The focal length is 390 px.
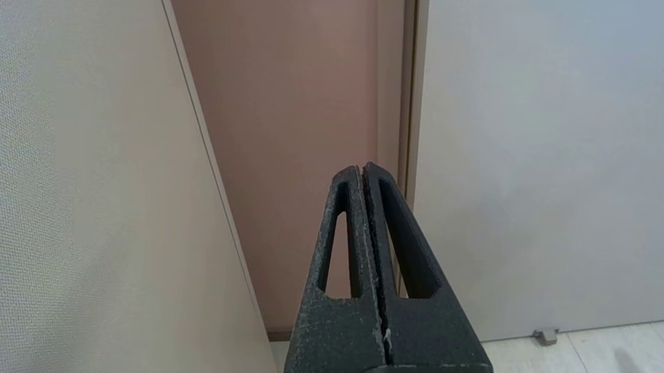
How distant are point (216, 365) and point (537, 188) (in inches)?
20.99

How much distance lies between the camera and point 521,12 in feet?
1.531

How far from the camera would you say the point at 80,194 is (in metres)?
0.248

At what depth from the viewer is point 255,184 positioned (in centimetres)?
68.7

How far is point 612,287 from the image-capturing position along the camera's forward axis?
2.580 ft

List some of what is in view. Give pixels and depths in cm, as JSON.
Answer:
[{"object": "doorstop", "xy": [546, 335], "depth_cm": 84.9}]

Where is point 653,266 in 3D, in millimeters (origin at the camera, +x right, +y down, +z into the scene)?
(616, 153, 753)

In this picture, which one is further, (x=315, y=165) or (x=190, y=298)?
(x=315, y=165)

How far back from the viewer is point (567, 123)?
1.822 ft

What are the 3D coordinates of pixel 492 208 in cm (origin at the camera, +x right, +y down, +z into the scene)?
(26.2, 3.6, 64.4)

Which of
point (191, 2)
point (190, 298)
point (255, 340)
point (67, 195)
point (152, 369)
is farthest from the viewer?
point (255, 340)

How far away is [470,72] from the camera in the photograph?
20.00 inches

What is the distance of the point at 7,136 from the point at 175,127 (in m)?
0.215

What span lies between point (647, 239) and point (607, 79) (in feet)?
1.190

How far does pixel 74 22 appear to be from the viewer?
0.257 metres

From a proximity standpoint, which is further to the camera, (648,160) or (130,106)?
(648,160)

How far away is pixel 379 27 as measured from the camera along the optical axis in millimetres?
521

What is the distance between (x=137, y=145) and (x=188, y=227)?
0.122 metres
